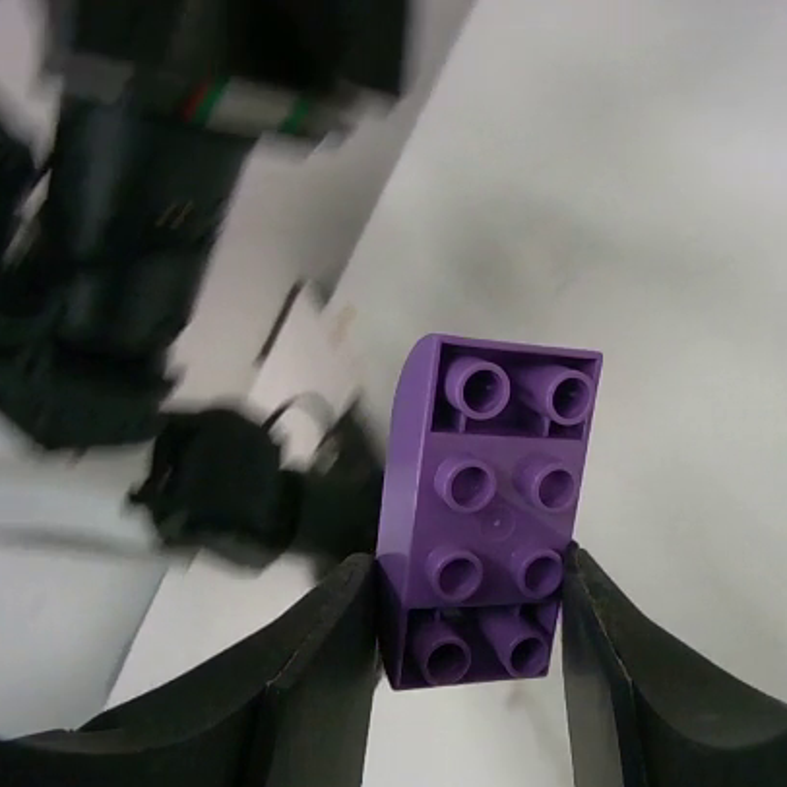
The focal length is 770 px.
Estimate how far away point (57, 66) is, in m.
0.174
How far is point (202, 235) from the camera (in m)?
0.261
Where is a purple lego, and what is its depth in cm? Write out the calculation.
Location: (491, 415)
Opposite edges: (462, 680), (501, 343)
Apparent size = sqrt((501 - 462)^2 + (680 - 343)^2) = 339 px
Physical size: about 5.9 cm
Distance from the camera = focal length * physical size / apparent size = 770 * 5.9 / 339 = 13.4 cm
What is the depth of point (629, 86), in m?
0.408
